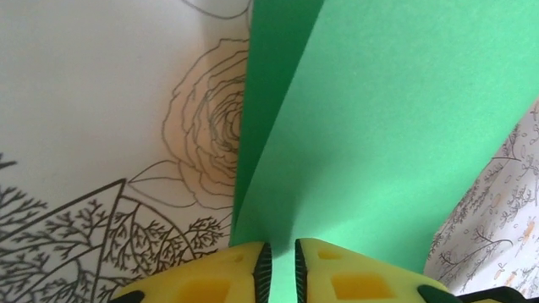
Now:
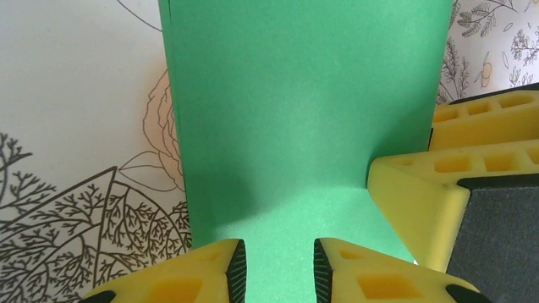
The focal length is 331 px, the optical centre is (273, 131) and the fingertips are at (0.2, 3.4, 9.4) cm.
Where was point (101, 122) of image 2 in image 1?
[111, 123]
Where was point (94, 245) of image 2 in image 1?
[92, 269]
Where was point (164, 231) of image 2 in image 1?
[177, 251]
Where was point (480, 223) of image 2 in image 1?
out of view
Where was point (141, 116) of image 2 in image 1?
[161, 117]
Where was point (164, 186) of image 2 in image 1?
[181, 201]
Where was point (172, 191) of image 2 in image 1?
[190, 207]
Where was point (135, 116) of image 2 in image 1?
[153, 117]
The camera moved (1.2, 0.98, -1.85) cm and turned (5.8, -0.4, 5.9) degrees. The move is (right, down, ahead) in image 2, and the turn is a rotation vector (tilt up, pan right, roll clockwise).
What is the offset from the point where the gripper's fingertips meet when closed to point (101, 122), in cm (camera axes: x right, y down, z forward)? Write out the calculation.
Match in image 1: (111, 123)
Lens distortion: small
Without the rotation = (111, 123) rotated by (-5.8, 0.4, -5.9) degrees = (115, 173)
Parallax in y = 173 - 122 = 51 px
Pixels from centre = 173 - 131 = 42 px
Depth = (focal length × move down - pixels from centre × move ahead) / parallax = (331 × 0.98 - 42 × (-1.85)) / 51 = (324.38 - (-77.7)) / 51 = 402.08 / 51 = 7.9 cm
Right of the camera = (x - centre x) × depth / focal length = (101 - 273) × 7.9 / 331 = -4.1 cm
Down from the camera = (y - centre y) × depth / focal length = (122 - 131) × 7.9 / 331 = -0.2 cm
From the fingertips = (right, down, depth) - fingertips = (-4.1, -0.2, 7.9) - (0.2, 3.4, 9.4) = (-4.3, -3.6, -1.5) cm
Would the fingertips close on that exact spot? no
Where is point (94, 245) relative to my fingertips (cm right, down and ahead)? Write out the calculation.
Match in image 1: (92, 269)
Lens distortion: small
Without the rotation = (92, 269) rotated by (-5.8, 0.4, -5.9) degrees = (103, 329)
Parallax in y = 329 - 245 = 84 px
Pixels from centre = 329 - 131 = 198 px
Depth = (focal length × move down - pixels from centre × move ahead) / parallax = (331 × 0.98 - 198 × (-1.85)) / 84 = (324.38 - (-366.3)) / 84 = 690.68 / 84 = 8.2 cm
Right of the camera = (x - centre x) × depth / focal length = (94 - 273) × 8.2 / 331 = -4.4 cm
Down from the camera = (y - centre y) × depth / focal length = (245 - 131) × 8.2 / 331 = 2.8 cm
From the fingertips = (right, down, depth) - fingertips = (-4.4, 2.8, 8.2) - (0.2, 3.4, 9.4) = (-4.6, -0.6, -1.2) cm
Would the fingertips close on that exact spot? maybe
